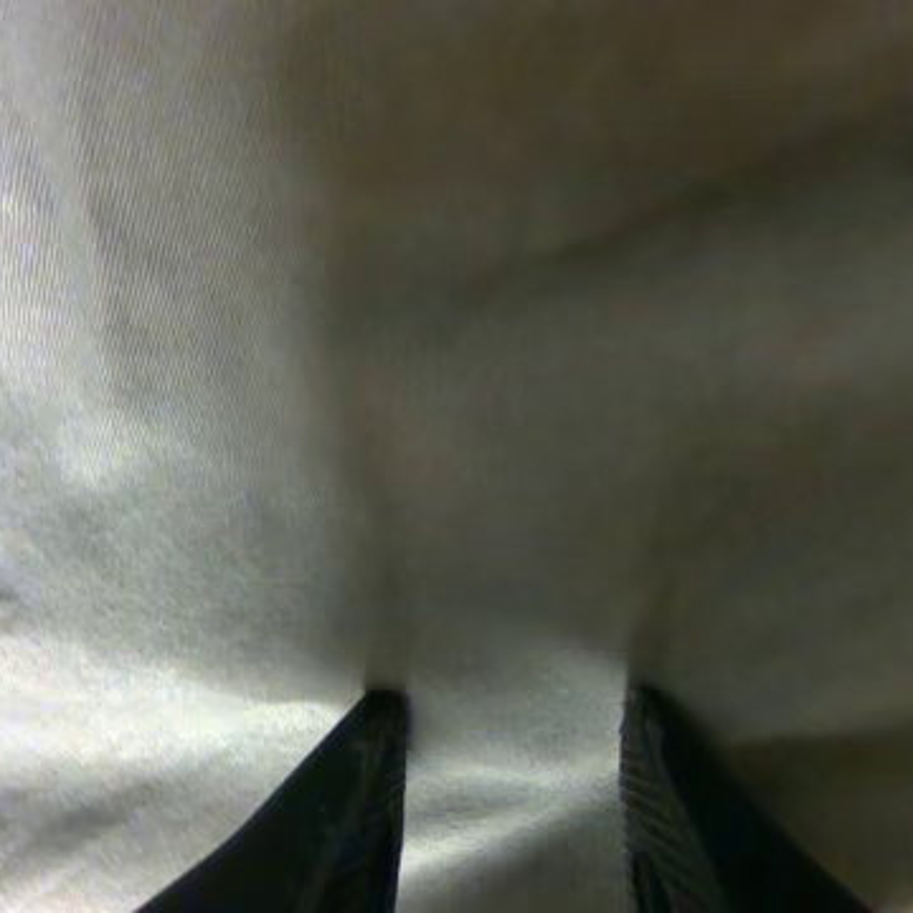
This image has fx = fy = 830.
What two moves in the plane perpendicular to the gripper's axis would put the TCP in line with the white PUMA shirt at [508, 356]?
Left 0.1 cm, up 4.1 cm
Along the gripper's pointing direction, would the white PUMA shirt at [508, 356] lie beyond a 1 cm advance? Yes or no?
Yes
